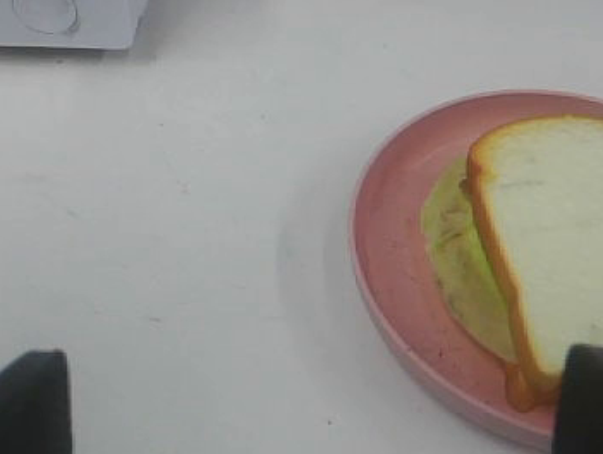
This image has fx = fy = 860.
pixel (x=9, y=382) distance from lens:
4 inches.
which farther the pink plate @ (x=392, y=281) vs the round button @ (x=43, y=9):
The round button.
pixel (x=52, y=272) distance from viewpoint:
17 inches.
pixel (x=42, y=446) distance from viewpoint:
4 inches.
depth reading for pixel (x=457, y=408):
15 inches.
